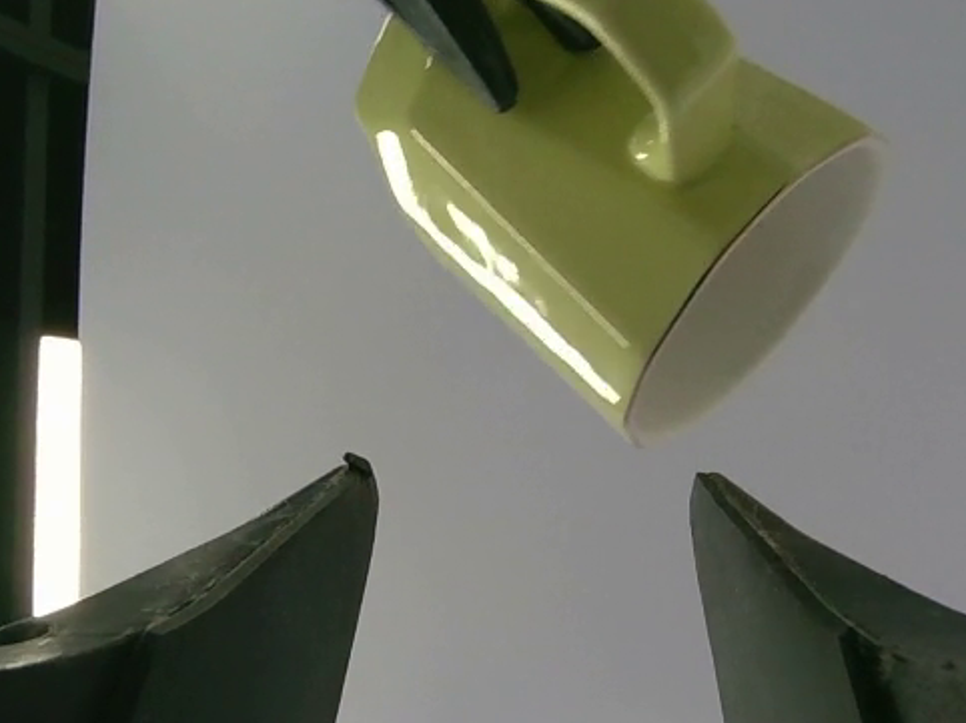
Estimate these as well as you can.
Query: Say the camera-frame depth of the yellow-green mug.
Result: approximately 155 mm
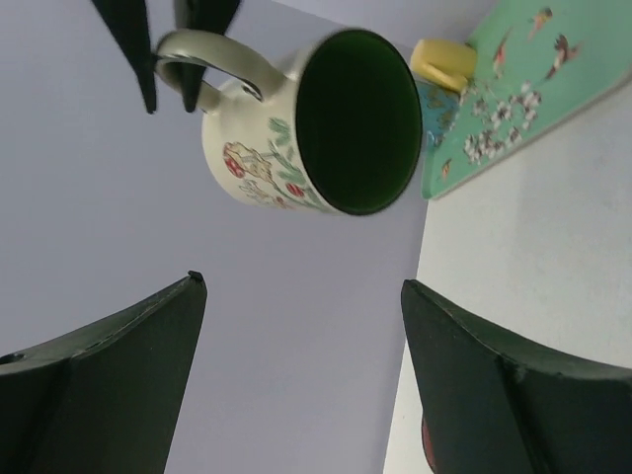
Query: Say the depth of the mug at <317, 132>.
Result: approximately 274 mm
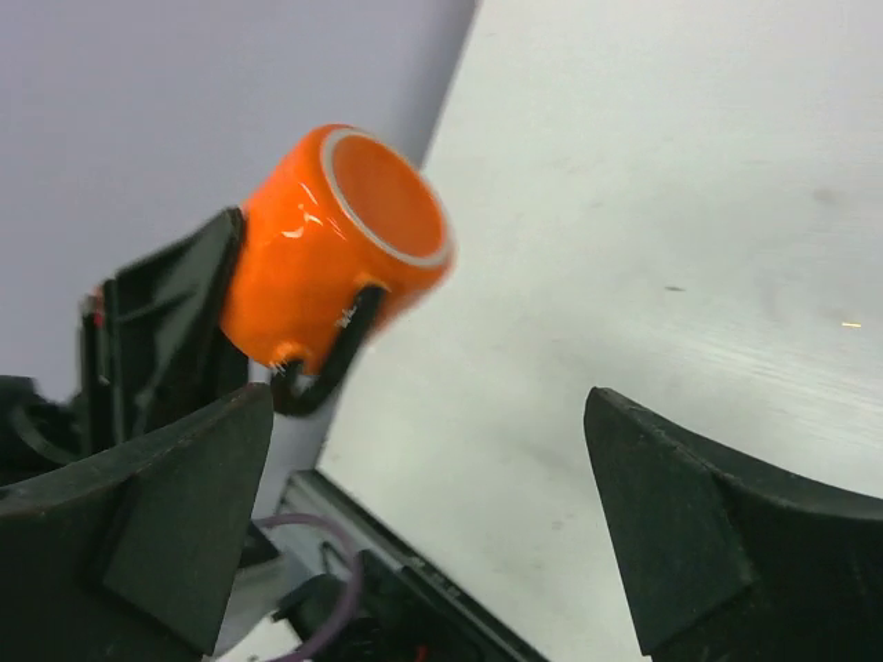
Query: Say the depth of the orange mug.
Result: approximately 206 mm
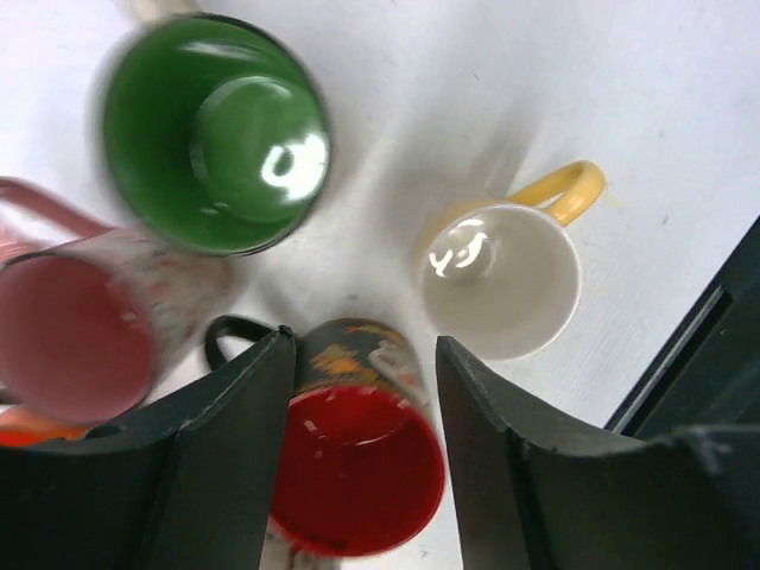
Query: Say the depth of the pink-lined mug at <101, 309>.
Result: approximately 219 mm
